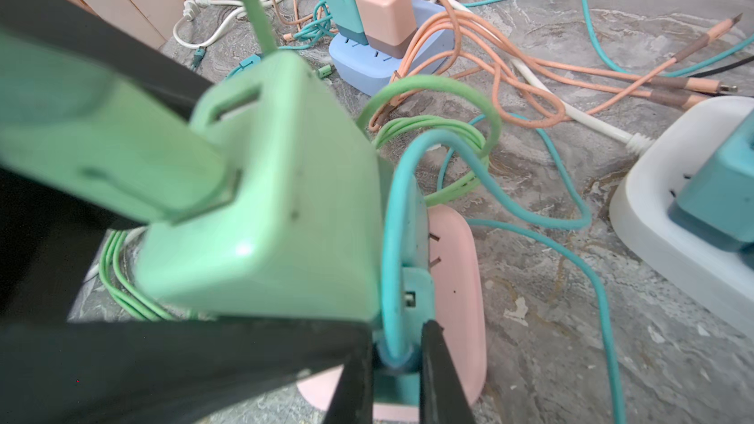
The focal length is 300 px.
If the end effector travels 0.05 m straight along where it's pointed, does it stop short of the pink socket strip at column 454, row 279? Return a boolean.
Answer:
false
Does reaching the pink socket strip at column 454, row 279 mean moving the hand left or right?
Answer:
right
